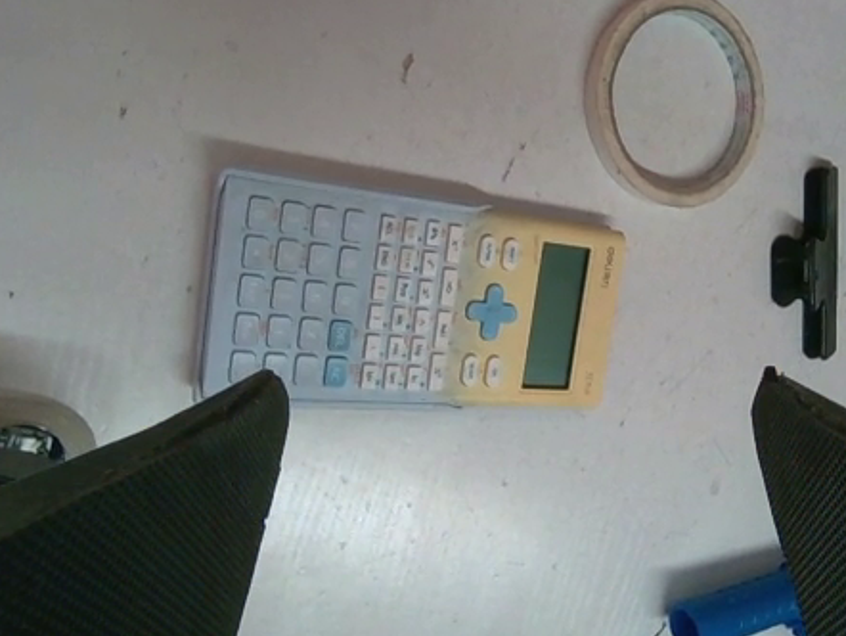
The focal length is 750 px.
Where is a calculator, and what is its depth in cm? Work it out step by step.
Pixel: (376, 297)
Edge pixels: (211, 281), (610, 326)
Apparent span = √((610 - 211)² + (326 - 281)²) = 402 px
True span ≈ 15.8 cm
Depth = focal length · true span / apparent span = 750 · 15.8 / 402 = 29.5 cm
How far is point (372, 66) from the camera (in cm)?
27.2
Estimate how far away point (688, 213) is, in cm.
35.0
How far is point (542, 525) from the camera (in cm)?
33.9
